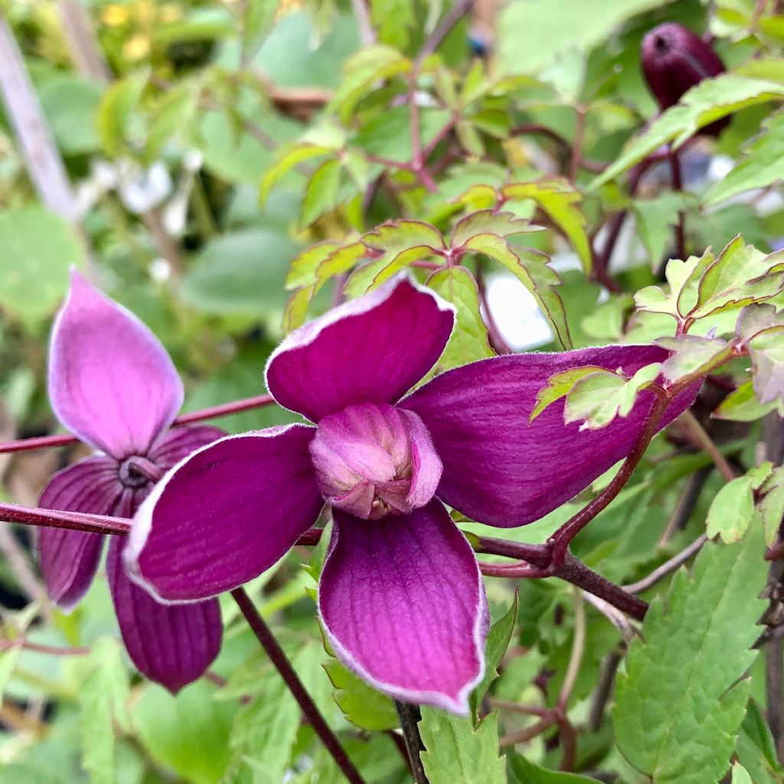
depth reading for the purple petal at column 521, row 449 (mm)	180
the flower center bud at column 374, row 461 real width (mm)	19
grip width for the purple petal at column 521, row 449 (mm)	23
